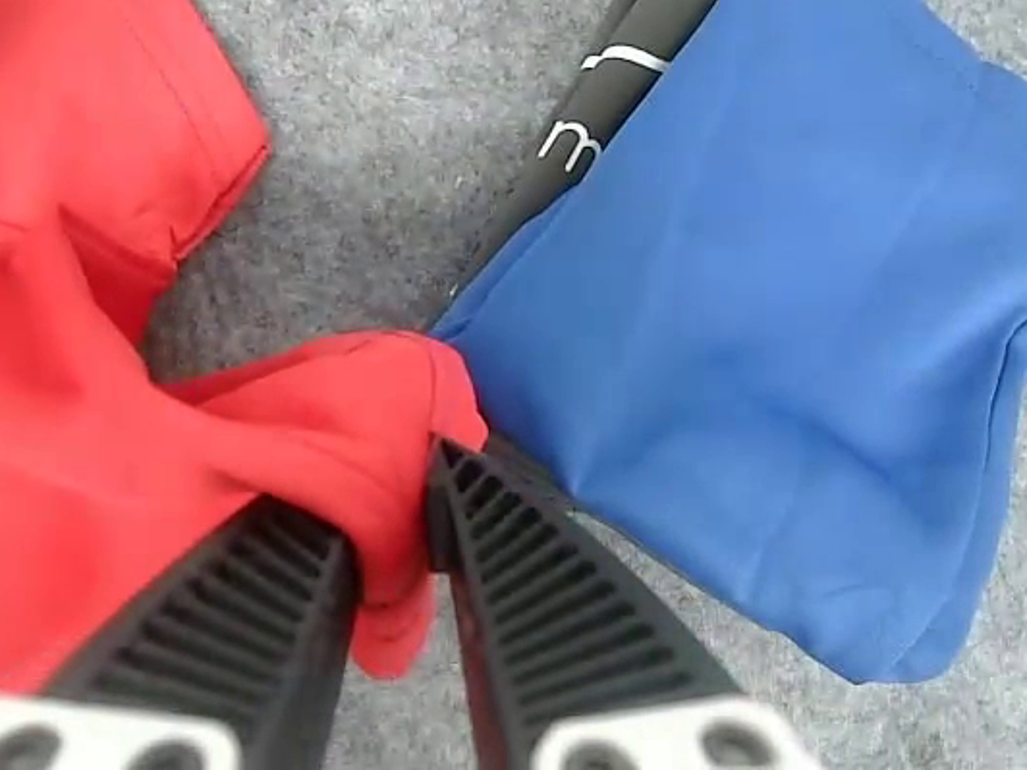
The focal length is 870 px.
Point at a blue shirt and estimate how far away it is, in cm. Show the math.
Position in the image: (805, 288)
Edges: (623, 129), (1010, 457)
Span in pixels = √((1010 - 623)² + (457 - 129)²) = 507 px
Actual span ≈ 13.3 cm
Distance = focal length × actual span / span in pixels = 870 × 13.3 / 507 = 22.8 cm
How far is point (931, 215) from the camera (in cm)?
23.8
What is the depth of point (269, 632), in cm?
9.2
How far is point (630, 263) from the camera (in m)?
0.215
